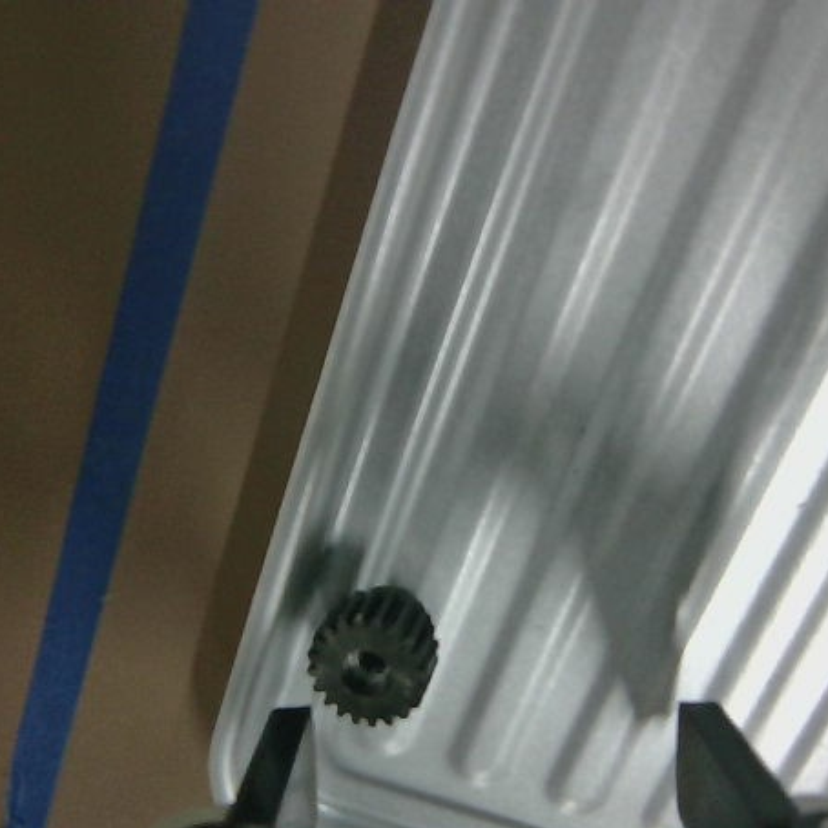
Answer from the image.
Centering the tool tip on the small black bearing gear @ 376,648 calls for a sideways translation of 2.1cm left.
